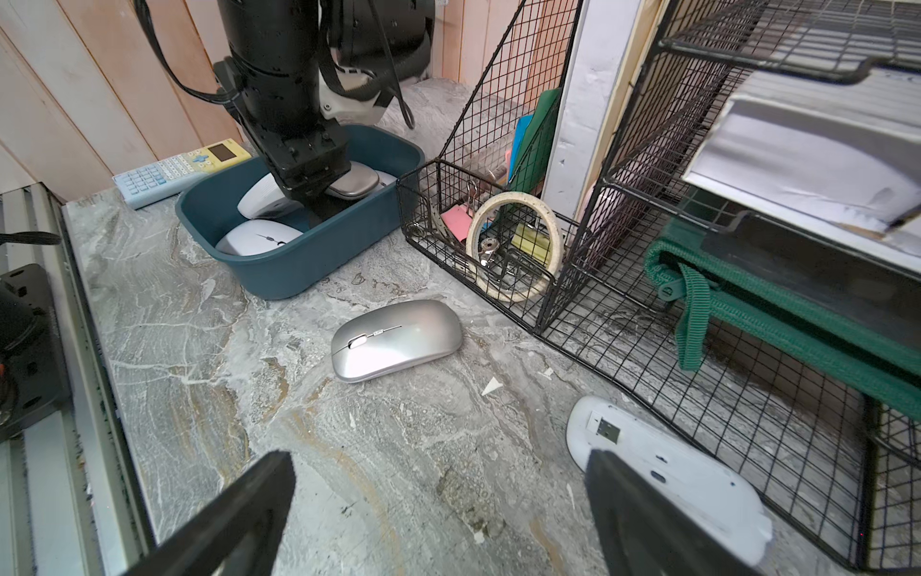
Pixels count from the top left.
Please give distance of the dark teal storage box @ [278, 269] from the upturned white mouse @ [668, 468].
1: 326 millimeters
2: 140 millimeters
3: 214 millimeters
4: 496 millimeters
=> 1
In terms of distance to the camera, which is greater: the yellow-and-blue calculator @ [179, 169] or the silver mouse @ [396, 339]?
1: the silver mouse
2: the yellow-and-blue calculator
=> 2
Let me know the length of the silver mouse @ [396, 339].
1: 41 millimeters
2: 112 millimeters
3: 25 millimeters
4: 68 millimeters
=> 2
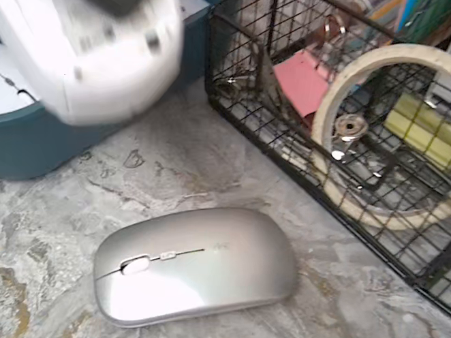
Please give distance of the storage box @ [27, 149] from the cream tape roll @ [402, 52].
1: 115 millimeters
2: 218 millimeters
3: 786 millimeters
4: 414 millimeters
=> 2
